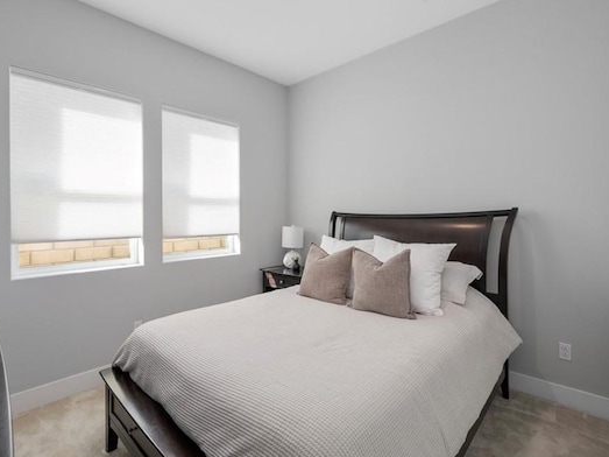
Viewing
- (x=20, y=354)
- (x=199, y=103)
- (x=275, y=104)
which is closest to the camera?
(x=20, y=354)

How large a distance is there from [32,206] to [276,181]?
7.56 ft

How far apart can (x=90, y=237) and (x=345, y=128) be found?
8.20 feet

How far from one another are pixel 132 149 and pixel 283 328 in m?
2.00

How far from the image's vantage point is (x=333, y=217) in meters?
3.39

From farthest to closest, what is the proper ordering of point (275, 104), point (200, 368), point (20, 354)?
point (275, 104) → point (20, 354) → point (200, 368)

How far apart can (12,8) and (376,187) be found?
2.97m

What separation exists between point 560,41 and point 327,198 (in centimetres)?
219

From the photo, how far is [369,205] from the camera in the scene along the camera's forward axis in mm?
3250

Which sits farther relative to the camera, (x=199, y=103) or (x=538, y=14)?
(x=199, y=103)

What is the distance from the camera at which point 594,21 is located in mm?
2128

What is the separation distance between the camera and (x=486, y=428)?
2.00m

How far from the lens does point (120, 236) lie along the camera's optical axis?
2.67 m

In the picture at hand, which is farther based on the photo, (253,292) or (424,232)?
(253,292)

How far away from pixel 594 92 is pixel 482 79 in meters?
0.70

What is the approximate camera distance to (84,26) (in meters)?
2.45

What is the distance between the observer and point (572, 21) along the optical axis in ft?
7.22

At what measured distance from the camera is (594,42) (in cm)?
213

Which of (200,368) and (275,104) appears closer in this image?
(200,368)

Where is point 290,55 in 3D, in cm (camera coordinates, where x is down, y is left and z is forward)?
(-168, 14, 324)

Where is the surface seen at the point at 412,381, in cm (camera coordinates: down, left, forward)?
(58, -41, 128)

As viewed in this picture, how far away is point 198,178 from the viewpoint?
3217 millimetres

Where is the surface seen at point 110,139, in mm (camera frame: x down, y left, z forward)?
(-700, 1530, 2602)
